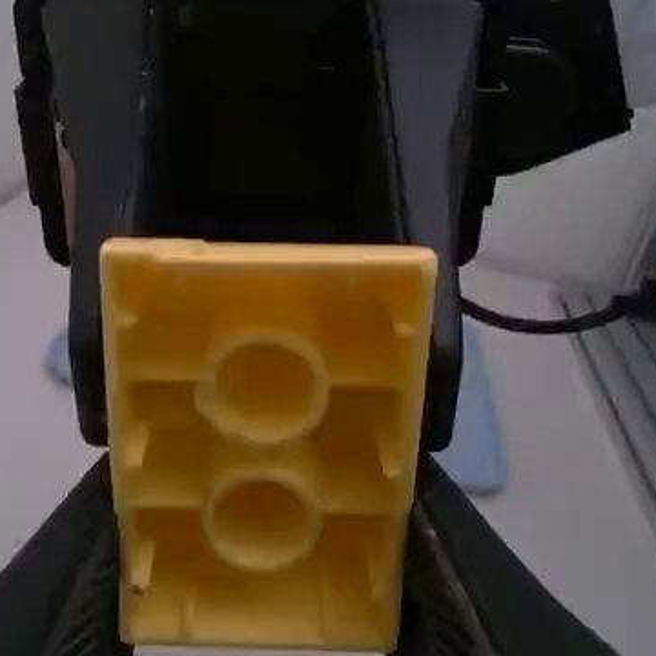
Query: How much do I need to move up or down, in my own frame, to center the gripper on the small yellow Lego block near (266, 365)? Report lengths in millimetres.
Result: Up by 31 mm.
